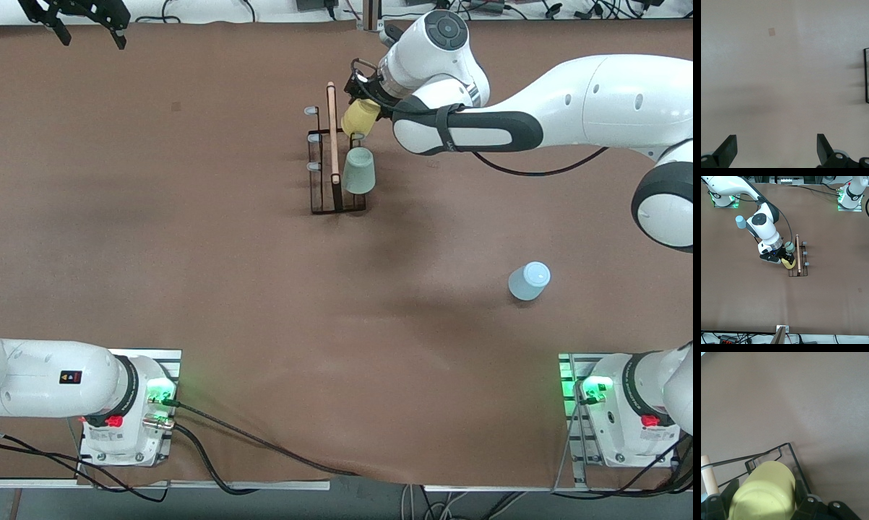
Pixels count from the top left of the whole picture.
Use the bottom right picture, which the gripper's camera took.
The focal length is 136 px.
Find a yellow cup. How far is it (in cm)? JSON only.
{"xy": [765, 492], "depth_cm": 11.6}
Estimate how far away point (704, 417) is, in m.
0.429
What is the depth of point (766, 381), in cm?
33.4
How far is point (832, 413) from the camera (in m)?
0.271
